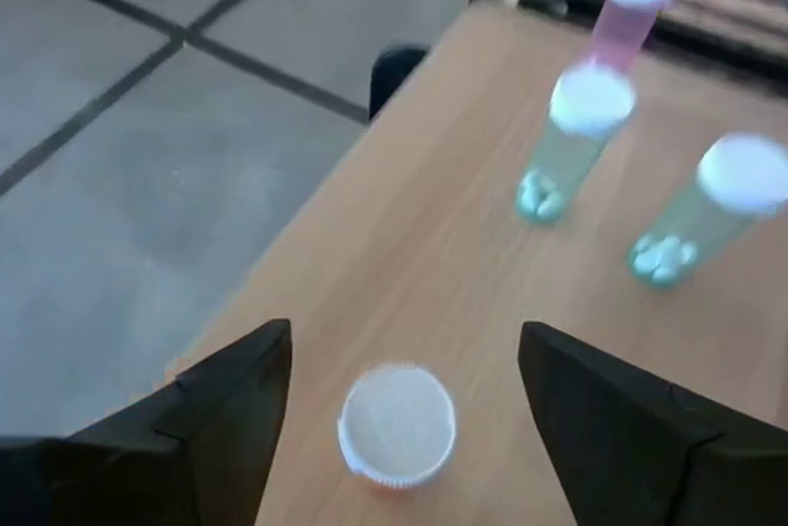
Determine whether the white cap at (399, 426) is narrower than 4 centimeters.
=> yes
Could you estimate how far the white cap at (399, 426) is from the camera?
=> It's about 10.8 centimeters away.
